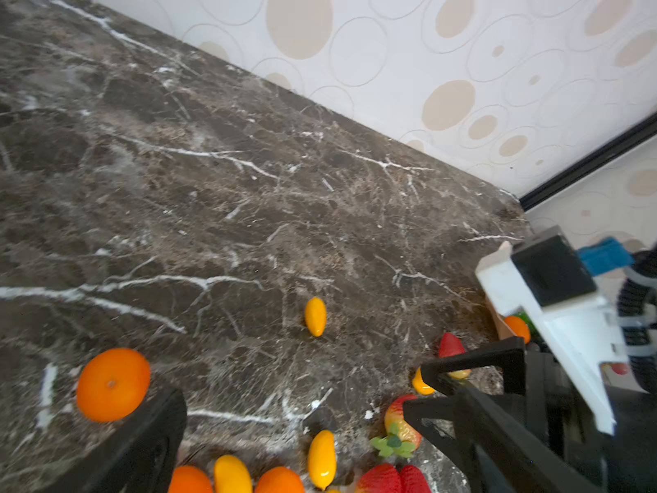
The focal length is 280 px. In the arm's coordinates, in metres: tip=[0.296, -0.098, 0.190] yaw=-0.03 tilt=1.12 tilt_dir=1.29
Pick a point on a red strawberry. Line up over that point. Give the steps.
Red strawberry: at (382, 471)
Going straight down, the gripper lands at: (214, 431)
Gap right in the image ~ 0.153 m
Gap up in the image ~ -0.029 m
Image right, in the arm's axes = (cos(yaw), sin(yaw)) = (cos(-0.03), sin(-0.03)) = (1.000, -0.030)
Image up, in the arm's axes = (-sin(yaw), cos(yaw)) = (0.030, 1.000)
Move = gap right * image right + gap up * image up = 0.153 * (1.000, -0.030) + (-0.029) * (0.030, 1.000) = (0.152, -0.034) m
Goal = tip + move = (0.296, -0.098) + (0.152, -0.034) = (0.448, -0.132) m
Length of the move = sqrt(0.152**2 + (-0.034)**2) = 0.156 m
Lined up before moving (within 0.02 m)? 0.156 >= 0.02, so no
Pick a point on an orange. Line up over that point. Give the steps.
Orange: at (117, 375)
Going straight down, the gripper lands at: (214, 431)
Gap right in the image ~ -0.077 m
Gap up in the image ~ 0.029 m
Image right, in the arm's axes = (cos(yaw), sin(yaw)) = (cos(-0.03), sin(-0.03)) = (1.000, -0.030)
Image up, in the arm's axes = (-sin(yaw), cos(yaw)) = (0.030, 1.000)
Move = gap right * image right + gap up * image up = -0.077 * (1.000, -0.030) + 0.029 * (0.030, 1.000) = (-0.076, 0.031) m
Goal = tip + move = (0.296, -0.098) + (-0.076, 0.031) = (0.220, -0.067) m
Length of the move = sqrt((-0.076)**2 + 0.031**2) = 0.082 m
Lined up before moving (within 0.02 m)? 0.082 >= 0.02, so no
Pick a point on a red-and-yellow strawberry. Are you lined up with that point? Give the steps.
Red-and-yellow strawberry: at (451, 344)
Going straight down, the gripper lands at: (214, 431)
Gap right in the image ~ 0.280 m
Gap up in the image ~ 0.092 m
Image right, in the arm's axes = (cos(yaw), sin(yaw)) = (cos(-0.03), sin(-0.03)) = (1.000, -0.030)
Image up, in the arm's axes = (-sin(yaw), cos(yaw)) = (0.030, 1.000)
Move = gap right * image right + gap up * image up = 0.280 * (1.000, -0.030) + 0.092 * (0.030, 1.000) = (0.283, 0.084) m
Goal = tip + move = (0.296, -0.098) + (0.283, 0.084) = (0.579, -0.014) m
Length of the move = sqrt(0.283**2 + 0.084**2) = 0.295 m
Lined up (within 0.02 m)? 0.295 >= 0.02, so no
